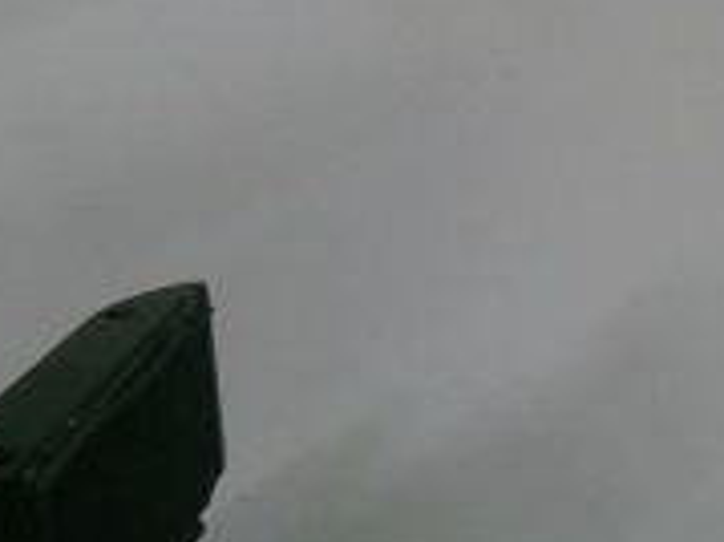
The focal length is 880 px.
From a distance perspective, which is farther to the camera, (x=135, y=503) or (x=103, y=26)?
(x=103, y=26)

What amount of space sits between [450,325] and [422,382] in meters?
0.011

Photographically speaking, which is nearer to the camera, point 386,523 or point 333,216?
point 386,523

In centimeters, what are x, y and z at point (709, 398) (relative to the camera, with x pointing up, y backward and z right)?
(-2.1, -13.7, 5.7)

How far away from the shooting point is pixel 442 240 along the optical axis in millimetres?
155

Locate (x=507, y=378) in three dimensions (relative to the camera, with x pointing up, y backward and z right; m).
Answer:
(-0.017, -0.140, 0.024)

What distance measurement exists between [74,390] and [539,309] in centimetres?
9.0

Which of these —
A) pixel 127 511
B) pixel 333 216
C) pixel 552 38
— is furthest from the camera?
pixel 552 38

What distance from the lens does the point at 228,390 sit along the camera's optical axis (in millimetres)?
140

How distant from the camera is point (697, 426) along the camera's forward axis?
0.135 meters

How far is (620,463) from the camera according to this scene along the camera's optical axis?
13.2 centimetres

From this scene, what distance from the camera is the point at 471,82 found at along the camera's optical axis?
175 mm

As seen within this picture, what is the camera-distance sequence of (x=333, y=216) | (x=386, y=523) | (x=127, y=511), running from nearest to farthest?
(x=127, y=511), (x=386, y=523), (x=333, y=216)

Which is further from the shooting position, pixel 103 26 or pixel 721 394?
pixel 103 26

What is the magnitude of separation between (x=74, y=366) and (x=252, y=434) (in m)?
0.060

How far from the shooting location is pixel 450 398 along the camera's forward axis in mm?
138

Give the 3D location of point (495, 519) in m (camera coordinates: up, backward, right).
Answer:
(-0.037, -0.127, 0.020)

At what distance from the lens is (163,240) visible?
15.5 centimetres

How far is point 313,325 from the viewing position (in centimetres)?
14.6

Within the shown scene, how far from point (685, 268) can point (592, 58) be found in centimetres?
5.3

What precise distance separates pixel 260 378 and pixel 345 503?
2.4cm

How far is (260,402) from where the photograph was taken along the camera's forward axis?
0.454 ft

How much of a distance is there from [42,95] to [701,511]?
13.8cm
